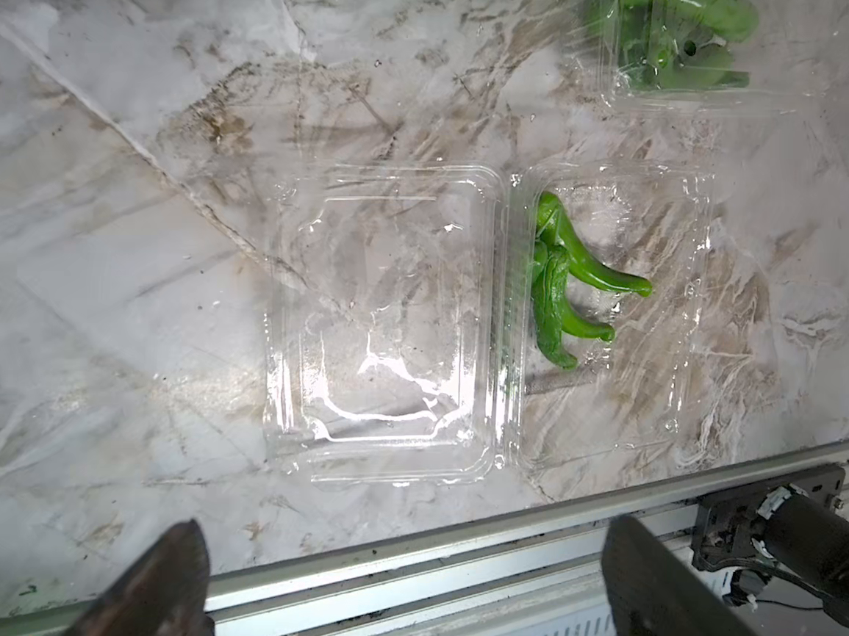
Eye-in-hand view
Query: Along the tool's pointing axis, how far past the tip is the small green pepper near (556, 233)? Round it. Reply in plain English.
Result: The axial distance from the jaws to the small green pepper near (556, 233) is 22cm.
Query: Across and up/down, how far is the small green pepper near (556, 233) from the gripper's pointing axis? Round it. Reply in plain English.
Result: The alignment correction needed for the small green pepper near (556, 233) in the gripper frame is 9cm right and 4cm down.
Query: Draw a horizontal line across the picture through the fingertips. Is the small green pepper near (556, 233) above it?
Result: Yes.
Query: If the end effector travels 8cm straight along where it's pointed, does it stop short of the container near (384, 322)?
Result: yes
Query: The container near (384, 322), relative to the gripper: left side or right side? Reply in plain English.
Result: In this image, the container near (384, 322) sits on the gripper's left.
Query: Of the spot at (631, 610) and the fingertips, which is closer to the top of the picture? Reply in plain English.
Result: The fingertips are closer to the top edge than the spot at (631, 610).
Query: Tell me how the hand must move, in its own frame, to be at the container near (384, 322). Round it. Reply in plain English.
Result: The fingertips will meet the container near (384, 322) after a gripper-frame move of 1cm left, 8cm down and 19cm forward.
